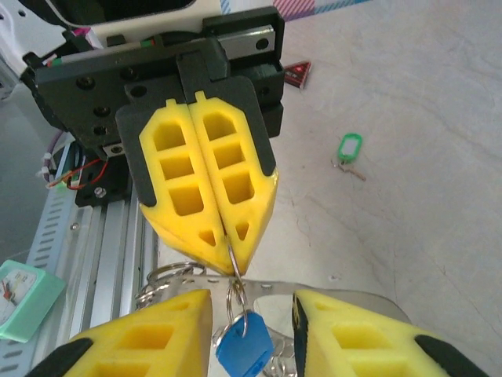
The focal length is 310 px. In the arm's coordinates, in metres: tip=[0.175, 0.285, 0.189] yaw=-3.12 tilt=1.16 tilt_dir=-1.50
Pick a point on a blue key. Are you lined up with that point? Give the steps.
Blue key: at (244, 349)
Spot straight below the gripper: (257, 319)
Error right in the image ≈ -0.005 m
Error up in the image ≈ -0.008 m
Image right, in the arm's axes = (cos(yaw), sin(yaw)) = (cos(-3.12), sin(-3.12)) = (-1.000, -0.022)
Image up, in the arm's axes = (-sin(yaw), cos(yaw)) = (0.022, -1.000)
Move = error right × image right + error up × image up = -0.005 × (-1.000, -0.022) + (-0.008) × (0.022, -1.000) = (0.005, 0.008) m
Goal = tip + move = (0.175, 0.285) + (0.005, 0.008) = (0.180, 0.293) m
Length of the move = √(0.005² + 0.008²) = 0.009 m
Lined up (within 0.02 m)? 0.009 < 0.02, so yes
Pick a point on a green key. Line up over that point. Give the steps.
Green key: at (349, 148)
Spot straight below the gripper: (257, 319)
Error right in the image ≈ 0.095 m
Error up in the image ≈ 0.235 m
Image right, in the arm's axes = (cos(yaw), sin(yaw)) = (cos(-3.12), sin(-3.12)) = (-1.000, -0.022)
Image up, in the arm's axes = (-sin(yaw), cos(yaw)) = (0.022, -1.000)
Move = error right × image right + error up × image up = 0.095 × (-1.000, -0.022) + 0.235 × (0.022, -1.000) = (-0.090, -0.237) m
Goal = tip + move = (0.175, 0.285) + (-0.090, -0.237) = (0.085, 0.048) m
Length of the move = √((-0.090)² + (-0.237)²) = 0.254 m
Lined up to begin with (within 0.02 m)? 0.254 ≥ 0.02, so no
